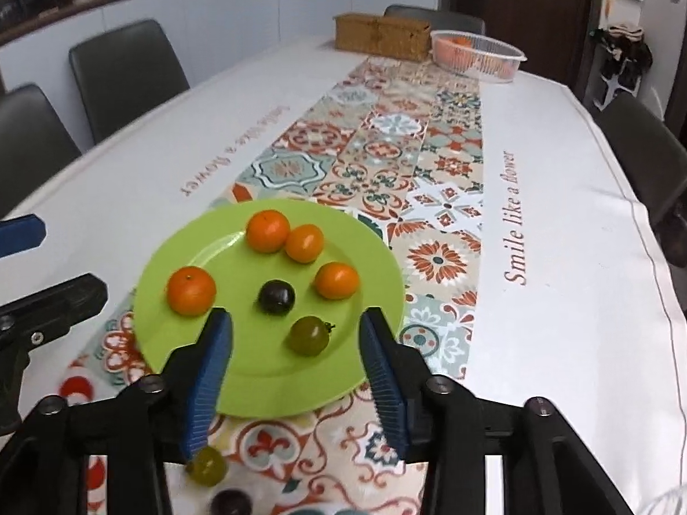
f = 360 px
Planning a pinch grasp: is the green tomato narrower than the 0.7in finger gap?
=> no
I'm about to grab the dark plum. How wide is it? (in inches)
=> 1.1
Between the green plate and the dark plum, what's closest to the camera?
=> green plate
